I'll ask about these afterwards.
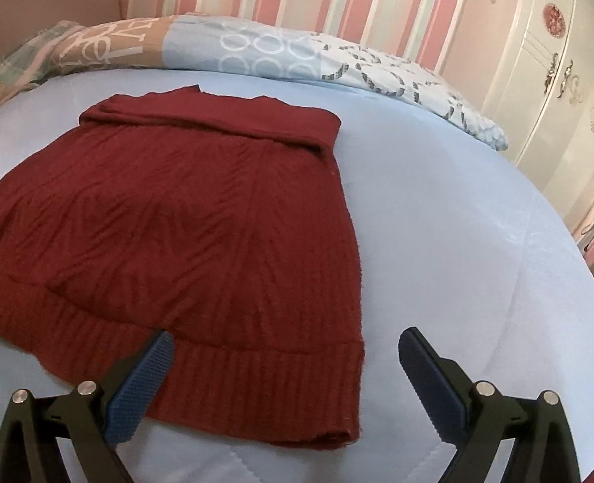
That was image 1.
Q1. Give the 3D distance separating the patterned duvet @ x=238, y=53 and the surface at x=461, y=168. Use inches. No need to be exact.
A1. They're about 26 inches apart.

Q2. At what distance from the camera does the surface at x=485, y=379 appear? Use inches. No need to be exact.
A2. 7 inches.

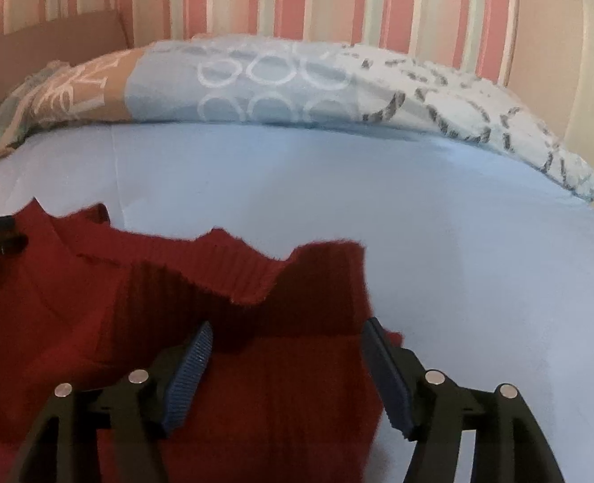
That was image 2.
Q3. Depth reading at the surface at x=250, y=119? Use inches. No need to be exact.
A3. I'd estimate 19 inches.

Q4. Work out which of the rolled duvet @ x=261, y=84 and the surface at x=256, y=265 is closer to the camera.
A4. The surface at x=256, y=265, it seems.

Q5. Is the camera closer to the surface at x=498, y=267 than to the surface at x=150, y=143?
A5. yes

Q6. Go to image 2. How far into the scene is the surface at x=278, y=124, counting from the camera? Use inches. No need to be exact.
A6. Looks like 19 inches.

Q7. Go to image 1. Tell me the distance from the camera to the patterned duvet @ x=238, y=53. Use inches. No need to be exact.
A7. Estimated at 26 inches.

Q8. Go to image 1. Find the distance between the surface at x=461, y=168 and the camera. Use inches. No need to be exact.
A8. Maybe 20 inches.

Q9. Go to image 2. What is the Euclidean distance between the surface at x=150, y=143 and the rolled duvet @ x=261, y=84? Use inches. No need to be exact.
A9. Around 9 inches.

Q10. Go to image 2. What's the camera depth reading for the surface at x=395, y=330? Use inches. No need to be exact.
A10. Its depth is about 7 inches.

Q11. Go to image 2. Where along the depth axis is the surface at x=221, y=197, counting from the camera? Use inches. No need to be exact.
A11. Approximately 11 inches.

